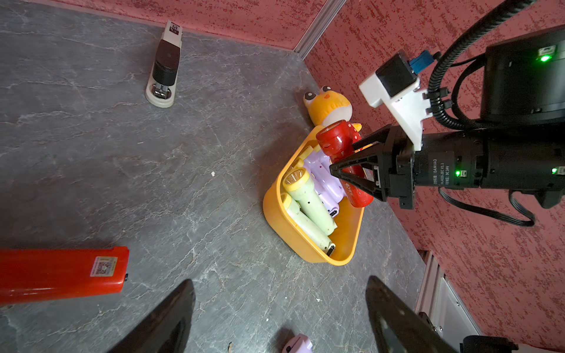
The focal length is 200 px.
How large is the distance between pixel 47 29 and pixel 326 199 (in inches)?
17.88

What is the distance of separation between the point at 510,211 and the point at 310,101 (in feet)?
1.73

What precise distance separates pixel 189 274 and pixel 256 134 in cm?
24.7

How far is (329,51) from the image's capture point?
2.105ft

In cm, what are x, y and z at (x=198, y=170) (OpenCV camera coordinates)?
(-12.0, -0.6, 28.9)

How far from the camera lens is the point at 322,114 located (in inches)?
18.49

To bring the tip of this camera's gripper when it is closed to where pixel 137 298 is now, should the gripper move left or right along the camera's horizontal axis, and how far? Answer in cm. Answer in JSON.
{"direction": "left", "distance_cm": 14.3}

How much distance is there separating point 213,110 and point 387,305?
35.2 cm

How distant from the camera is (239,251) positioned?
27.6 cm

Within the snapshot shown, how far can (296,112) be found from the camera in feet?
1.64

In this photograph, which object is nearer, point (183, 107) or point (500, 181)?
point (500, 181)

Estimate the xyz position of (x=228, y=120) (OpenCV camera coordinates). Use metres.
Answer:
(-0.095, -0.093, 0.361)

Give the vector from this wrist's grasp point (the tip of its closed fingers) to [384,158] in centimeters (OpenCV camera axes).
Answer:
(11.4, -6.7, 12.4)

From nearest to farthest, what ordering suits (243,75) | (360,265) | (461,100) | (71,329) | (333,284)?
(71,329)
(333,284)
(360,265)
(243,75)
(461,100)

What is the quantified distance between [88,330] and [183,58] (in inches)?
14.72

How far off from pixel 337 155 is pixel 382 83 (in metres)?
0.10

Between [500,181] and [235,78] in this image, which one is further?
[235,78]

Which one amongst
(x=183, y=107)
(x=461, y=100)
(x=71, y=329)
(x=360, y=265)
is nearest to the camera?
(x=71, y=329)

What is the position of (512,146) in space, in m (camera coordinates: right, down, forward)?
(0.206, -0.023, 0.176)

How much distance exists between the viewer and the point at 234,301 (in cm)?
24.6

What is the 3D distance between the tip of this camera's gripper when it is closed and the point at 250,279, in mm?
195

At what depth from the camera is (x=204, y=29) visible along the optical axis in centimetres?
44.9

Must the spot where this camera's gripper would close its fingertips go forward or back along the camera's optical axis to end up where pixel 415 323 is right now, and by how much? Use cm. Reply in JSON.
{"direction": "back", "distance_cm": 2.9}

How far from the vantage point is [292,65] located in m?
0.59

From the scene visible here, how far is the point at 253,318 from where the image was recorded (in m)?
0.25

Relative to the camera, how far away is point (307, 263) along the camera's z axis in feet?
1.08
